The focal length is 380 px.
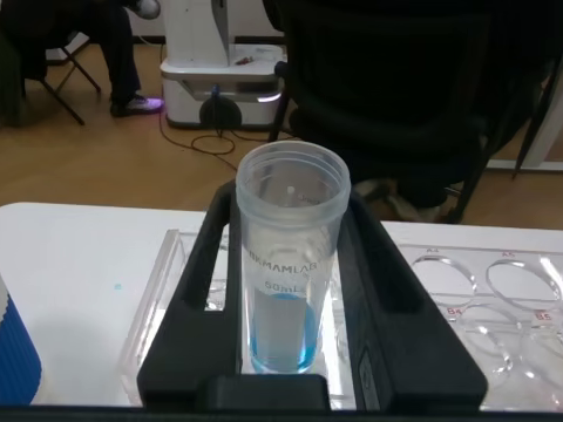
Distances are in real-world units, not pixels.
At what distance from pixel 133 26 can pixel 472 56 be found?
2963 millimetres

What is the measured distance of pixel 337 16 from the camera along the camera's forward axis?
2.254ft

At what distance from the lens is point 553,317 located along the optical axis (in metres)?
0.20

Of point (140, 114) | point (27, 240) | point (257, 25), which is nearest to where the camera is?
point (27, 240)

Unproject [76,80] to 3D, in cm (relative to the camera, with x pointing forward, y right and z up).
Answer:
(227.1, -128.6, 82.2)

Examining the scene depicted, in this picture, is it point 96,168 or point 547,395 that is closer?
point 547,395

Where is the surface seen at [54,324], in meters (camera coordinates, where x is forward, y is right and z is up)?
(0.225, -0.142, -0.071)

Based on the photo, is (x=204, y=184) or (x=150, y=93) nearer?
(x=204, y=184)

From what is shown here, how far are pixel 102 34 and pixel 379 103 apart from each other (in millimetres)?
1491

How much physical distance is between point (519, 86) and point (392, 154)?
0.28m

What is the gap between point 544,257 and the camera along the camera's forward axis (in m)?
0.20

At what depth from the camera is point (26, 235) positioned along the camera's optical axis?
0.927 feet

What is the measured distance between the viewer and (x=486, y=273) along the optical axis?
0.21 metres

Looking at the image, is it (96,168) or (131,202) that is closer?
(131,202)

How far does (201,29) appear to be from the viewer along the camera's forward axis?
1.60 metres

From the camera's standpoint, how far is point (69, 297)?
24.1 cm

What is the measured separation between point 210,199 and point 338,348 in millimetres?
1268

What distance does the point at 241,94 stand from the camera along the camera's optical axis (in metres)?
1.77

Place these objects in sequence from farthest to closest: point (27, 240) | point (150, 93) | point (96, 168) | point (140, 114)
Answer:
1. point (150, 93)
2. point (140, 114)
3. point (96, 168)
4. point (27, 240)

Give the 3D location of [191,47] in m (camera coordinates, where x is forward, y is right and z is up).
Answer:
(1.658, -0.403, 0.731)

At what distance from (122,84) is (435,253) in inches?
78.84

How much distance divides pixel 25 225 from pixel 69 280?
0.08 metres

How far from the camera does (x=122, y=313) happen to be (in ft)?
0.77
